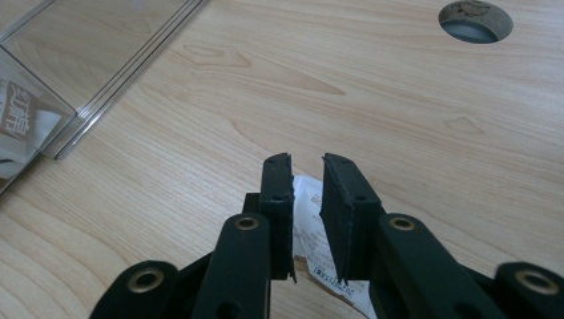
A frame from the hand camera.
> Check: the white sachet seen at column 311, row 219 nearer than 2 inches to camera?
No
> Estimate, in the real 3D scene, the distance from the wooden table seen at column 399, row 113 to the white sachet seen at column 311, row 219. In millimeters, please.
94
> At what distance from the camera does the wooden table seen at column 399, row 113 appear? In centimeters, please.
17.9
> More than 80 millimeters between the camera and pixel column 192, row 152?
Yes
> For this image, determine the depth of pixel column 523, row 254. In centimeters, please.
13.5
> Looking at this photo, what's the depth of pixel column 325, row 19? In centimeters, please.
22.7
